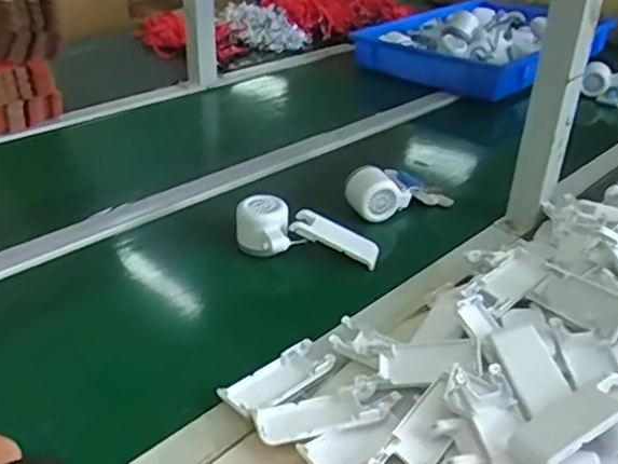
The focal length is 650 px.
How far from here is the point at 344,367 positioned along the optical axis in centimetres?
57.3

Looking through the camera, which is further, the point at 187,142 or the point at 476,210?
the point at 187,142

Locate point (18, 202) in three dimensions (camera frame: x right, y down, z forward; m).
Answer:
(-0.541, -0.055, 1.214)

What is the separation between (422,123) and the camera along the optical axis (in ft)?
4.312

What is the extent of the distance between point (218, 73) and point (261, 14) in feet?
0.894

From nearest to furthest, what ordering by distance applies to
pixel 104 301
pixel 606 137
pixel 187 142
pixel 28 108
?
1. pixel 104 301
2. pixel 28 108
3. pixel 606 137
4. pixel 187 142

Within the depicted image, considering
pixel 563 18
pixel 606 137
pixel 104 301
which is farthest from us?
pixel 606 137

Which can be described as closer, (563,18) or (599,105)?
(563,18)

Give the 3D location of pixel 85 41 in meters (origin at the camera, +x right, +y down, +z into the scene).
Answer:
(-0.483, -0.412, 1.409)

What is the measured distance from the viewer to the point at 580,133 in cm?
118.6

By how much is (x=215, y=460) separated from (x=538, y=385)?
25.5 cm

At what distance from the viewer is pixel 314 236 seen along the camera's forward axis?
72.3 cm

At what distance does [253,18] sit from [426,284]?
2.921 feet

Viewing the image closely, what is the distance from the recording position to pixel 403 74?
1.240m

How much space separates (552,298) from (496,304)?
0.050m

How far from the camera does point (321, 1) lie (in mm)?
1390

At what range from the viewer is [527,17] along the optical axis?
1.300 meters

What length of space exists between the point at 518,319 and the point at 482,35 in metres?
0.785

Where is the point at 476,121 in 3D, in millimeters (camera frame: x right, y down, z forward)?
(312, -207, 1222)

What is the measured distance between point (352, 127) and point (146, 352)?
2.119 feet

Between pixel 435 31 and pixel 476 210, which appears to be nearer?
pixel 476 210

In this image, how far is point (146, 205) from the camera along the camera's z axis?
77.2 cm

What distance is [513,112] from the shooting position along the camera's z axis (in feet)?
3.721
